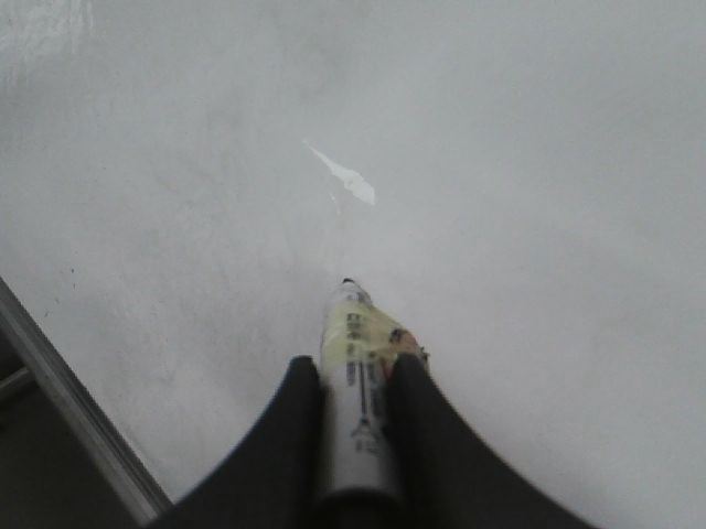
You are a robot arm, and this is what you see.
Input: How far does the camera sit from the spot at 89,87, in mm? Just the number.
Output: 281
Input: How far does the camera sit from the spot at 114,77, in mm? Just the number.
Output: 272
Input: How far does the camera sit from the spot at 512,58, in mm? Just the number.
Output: 175
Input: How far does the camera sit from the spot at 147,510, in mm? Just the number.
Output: 244
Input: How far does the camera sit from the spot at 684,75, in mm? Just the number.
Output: 151
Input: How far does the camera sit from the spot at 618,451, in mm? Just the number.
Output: 157
